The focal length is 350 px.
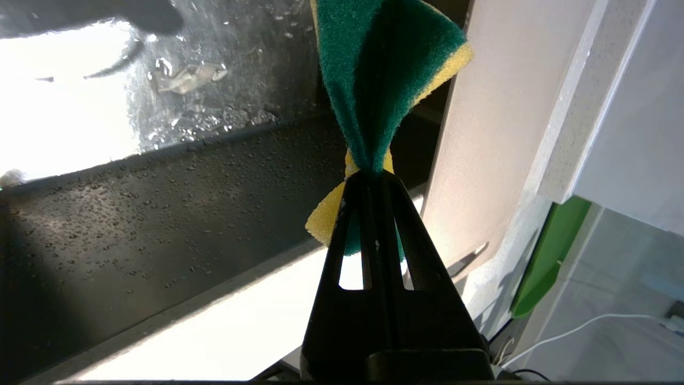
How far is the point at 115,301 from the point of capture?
22.1 cm

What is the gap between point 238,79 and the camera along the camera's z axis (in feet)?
1.261

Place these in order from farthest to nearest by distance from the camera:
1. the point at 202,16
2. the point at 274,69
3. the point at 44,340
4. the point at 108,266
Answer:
the point at 274,69, the point at 202,16, the point at 108,266, the point at 44,340

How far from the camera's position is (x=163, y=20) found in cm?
31.8

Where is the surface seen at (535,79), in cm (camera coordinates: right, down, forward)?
(20.8, -12.8, 37.3)

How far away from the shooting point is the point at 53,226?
27.2 centimetres

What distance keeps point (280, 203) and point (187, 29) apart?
0.636 feet

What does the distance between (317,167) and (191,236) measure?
0.484 feet

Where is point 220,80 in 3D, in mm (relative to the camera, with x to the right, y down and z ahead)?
(-131, -126, 372)

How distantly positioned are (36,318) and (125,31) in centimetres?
23.9

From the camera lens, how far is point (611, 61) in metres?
0.408

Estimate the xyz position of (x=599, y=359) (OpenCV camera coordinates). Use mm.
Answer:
(758, 475, 1022)

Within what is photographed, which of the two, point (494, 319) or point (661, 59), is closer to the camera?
point (661, 59)

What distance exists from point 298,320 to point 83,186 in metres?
0.231

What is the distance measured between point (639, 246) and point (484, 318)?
0.473 m

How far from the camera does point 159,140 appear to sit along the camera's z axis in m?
0.356

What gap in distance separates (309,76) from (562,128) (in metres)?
0.351

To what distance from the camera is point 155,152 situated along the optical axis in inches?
14.07

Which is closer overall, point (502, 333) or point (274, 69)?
point (274, 69)

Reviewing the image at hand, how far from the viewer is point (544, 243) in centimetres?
74.9

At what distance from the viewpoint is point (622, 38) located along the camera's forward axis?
0.392 m

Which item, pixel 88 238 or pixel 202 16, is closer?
pixel 88 238

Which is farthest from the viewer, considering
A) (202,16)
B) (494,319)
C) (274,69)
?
(494,319)
